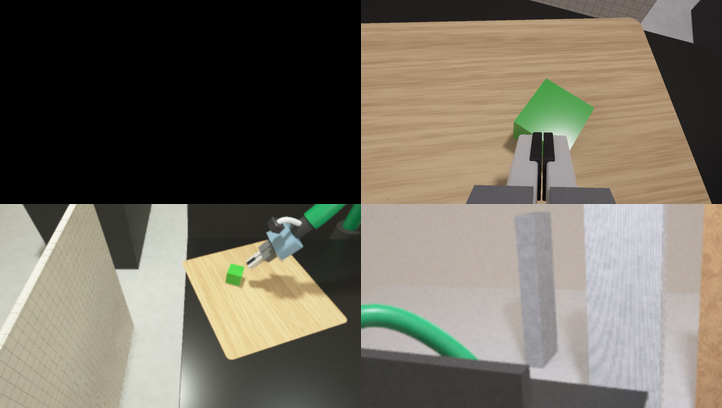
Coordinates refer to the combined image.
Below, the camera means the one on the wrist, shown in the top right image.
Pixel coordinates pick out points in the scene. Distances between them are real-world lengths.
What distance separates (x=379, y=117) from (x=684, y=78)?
1.085 feet

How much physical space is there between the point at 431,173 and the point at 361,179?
55 millimetres

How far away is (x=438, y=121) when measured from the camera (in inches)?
8.67

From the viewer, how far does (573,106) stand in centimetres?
19.0

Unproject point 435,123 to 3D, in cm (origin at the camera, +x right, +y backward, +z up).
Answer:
(-10.0, -21.9, -2.0)

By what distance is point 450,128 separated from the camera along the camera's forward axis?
219 millimetres

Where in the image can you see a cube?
[553,114]

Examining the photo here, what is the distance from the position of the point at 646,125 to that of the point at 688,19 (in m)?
1.380

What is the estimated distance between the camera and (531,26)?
28.0 centimetres

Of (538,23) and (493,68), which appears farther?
(538,23)

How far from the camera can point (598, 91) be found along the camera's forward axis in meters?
0.255

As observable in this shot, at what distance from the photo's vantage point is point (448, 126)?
0.220m

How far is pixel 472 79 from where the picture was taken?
0.242 meters

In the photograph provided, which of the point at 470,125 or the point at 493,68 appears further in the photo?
the point at 493,68

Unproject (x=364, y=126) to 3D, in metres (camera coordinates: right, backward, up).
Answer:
(-0.162, -0.210, -0.022)

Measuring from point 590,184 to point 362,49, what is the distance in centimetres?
26.9

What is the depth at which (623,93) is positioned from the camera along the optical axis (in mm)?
258

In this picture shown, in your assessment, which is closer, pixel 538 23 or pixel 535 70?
pixel 535 70
